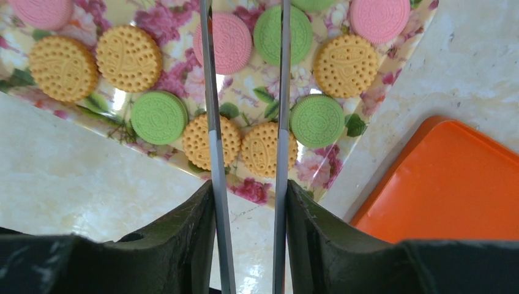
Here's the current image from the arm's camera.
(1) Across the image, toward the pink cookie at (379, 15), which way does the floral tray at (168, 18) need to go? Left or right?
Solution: right
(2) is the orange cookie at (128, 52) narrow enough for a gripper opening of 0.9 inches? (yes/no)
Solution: No.
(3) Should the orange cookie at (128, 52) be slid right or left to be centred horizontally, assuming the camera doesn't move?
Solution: right
